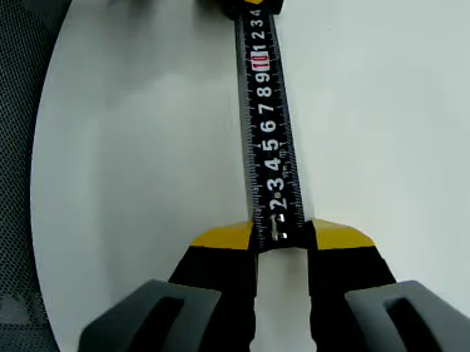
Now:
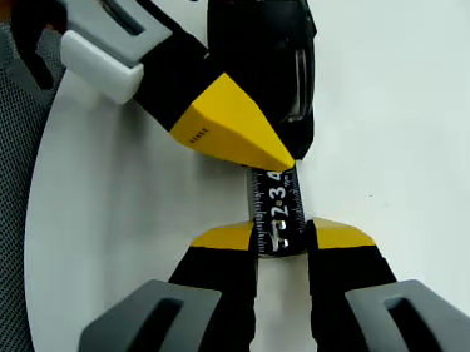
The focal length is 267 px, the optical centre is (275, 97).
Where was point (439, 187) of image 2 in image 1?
[397, 40]
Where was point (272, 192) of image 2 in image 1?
[254, 25]
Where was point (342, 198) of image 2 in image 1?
[312, 39]
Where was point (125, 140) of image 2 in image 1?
[136, 17]
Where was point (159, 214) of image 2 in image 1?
[163, 61]
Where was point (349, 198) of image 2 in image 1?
[317, 39]
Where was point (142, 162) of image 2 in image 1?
[150, 28]
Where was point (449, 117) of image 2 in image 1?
out of view
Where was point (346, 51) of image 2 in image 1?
out of view
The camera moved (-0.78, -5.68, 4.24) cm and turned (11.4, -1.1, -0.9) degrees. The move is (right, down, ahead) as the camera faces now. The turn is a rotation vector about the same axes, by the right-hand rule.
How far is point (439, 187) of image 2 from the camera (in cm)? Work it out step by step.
In image 1: (397, 40)
Lens distortion: too large to triangulate
Depth ≈ 12.8 cm
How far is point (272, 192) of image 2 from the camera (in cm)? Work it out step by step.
In image 1: (254, 25)
Lens distortion: small
Corrected for the turn = (254, 25) rotated by (-11.4, 1.1, 0.9) degrees = (260, 80)
Disparity in y = 80 - 192 = -112 px
Pixels from centre = 80 - 97 = -17 px
Depth = (focal length * move down - pixels from centre * move ahead) / disparity = (267 * (-5.68) - (-17) * 4.24) / (-112) = (-1516.56 - (-72.08)) / (-112) = -1444.48 / (-112) = 12.9 cm
